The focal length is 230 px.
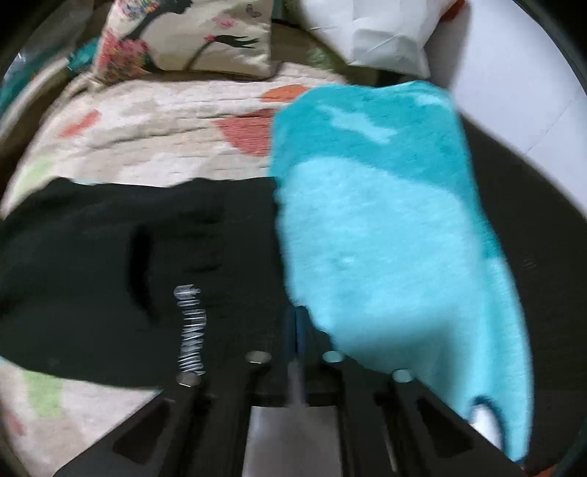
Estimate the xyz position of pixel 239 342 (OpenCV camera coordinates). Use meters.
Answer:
(-0.029, 0.052, 0.120)

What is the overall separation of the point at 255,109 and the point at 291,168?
0.530ft

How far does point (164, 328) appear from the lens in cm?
12.1

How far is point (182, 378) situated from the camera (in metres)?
0.060

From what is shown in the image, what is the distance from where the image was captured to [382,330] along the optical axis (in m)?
0.096

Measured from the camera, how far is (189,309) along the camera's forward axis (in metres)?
0.128

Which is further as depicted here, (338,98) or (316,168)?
(338,98)

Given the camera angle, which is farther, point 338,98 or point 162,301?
point 338,98

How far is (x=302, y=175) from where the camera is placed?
13.2 centimetres

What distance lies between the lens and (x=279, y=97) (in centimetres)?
26.5

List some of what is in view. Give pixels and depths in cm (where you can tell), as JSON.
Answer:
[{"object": "turquoise fluffy cloth", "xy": [385, 239], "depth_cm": 10.9}, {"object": "pants", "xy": [109, 278]}]

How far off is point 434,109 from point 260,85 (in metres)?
0.250

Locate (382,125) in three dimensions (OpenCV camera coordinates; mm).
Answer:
(78, -108, 158)

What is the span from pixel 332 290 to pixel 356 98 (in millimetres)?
190

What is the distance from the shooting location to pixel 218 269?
0.446 feet

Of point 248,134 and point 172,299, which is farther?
point 248,134

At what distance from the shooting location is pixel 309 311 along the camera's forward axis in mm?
112
